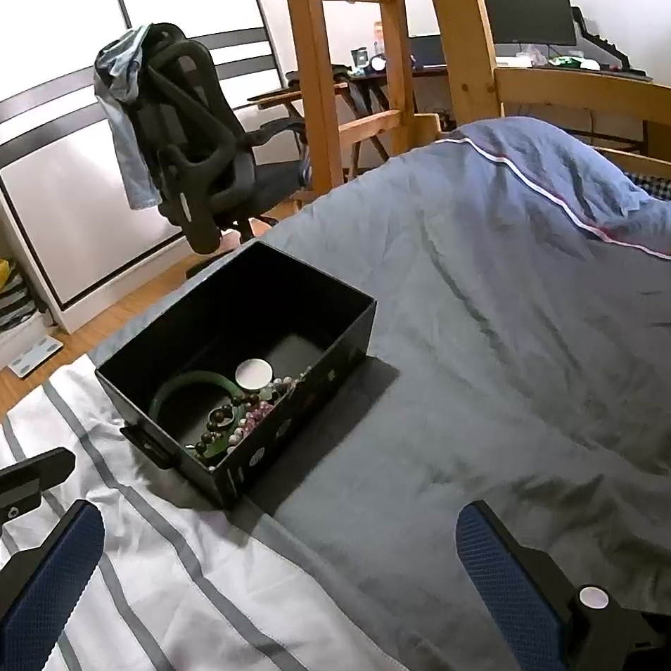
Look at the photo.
> Compute the norm of the vector from the black jewelry box at <268, 305> to the wooden ladder at <307, 29>. In cm, please. Return JSON.
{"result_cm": 47.8}
> What's the overall length of the black jewelry box at <268, 305>? In cm, please. Return JSON.
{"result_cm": 19.0}
> Does a 7 cm opening suffice to grasp the black jewelry box at <268, 305> across its width? Return JSON.
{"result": false}
